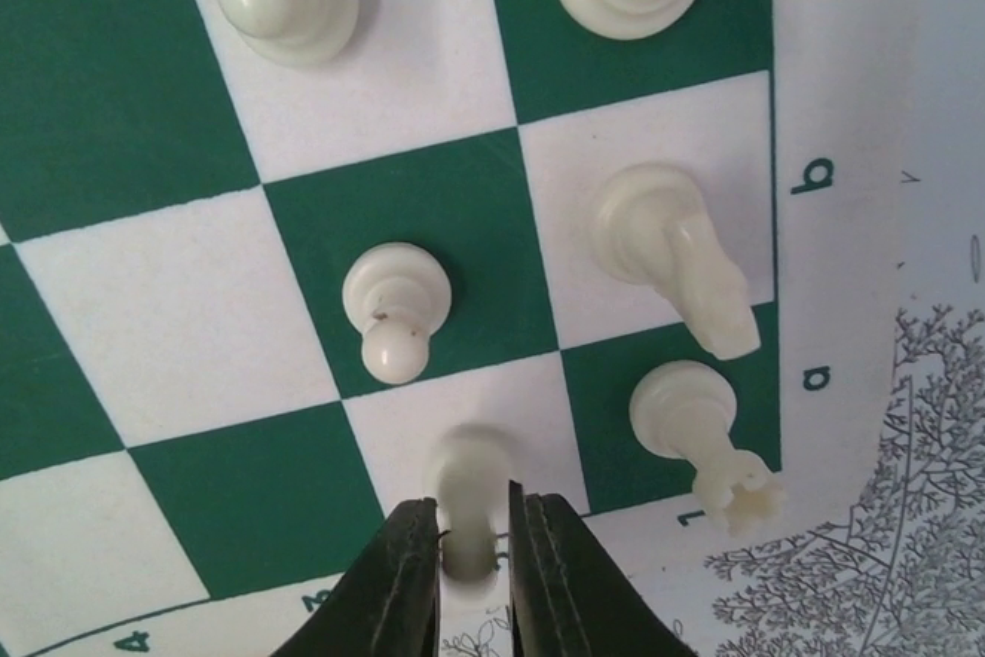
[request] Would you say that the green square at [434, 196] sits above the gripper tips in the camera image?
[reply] yes
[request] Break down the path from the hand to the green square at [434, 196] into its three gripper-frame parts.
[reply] 0.8 cm left, 4.6 cm up, 1.9 cm forward
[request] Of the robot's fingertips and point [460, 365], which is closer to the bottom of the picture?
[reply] the robot's fingertips
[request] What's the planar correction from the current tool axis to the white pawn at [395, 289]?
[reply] 1.4 cm left, 3.4 cm up
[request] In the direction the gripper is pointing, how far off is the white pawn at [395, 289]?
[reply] 1.2 cm
